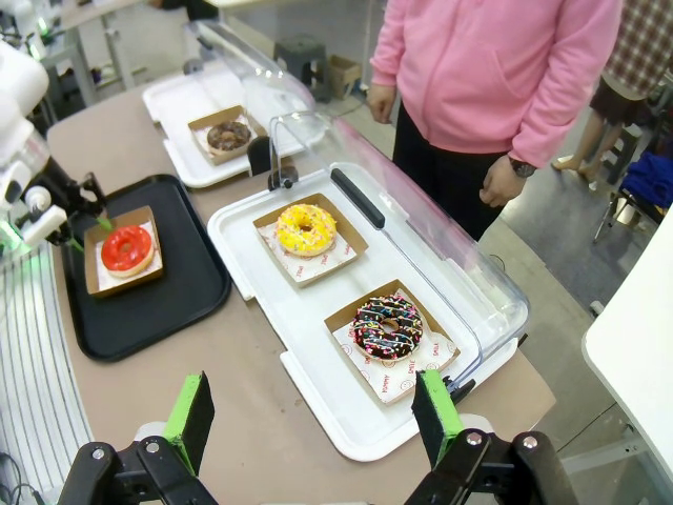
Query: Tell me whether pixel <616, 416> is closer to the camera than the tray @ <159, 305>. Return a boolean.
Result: False
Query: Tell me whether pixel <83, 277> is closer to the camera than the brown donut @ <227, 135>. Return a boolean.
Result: True
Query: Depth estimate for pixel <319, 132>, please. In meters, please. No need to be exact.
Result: 0.54 m.
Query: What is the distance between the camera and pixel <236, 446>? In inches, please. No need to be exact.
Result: 17 in.
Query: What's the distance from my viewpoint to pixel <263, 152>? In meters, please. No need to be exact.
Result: 0.68 m.
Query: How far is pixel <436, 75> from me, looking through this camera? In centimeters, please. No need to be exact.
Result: 65 cm.
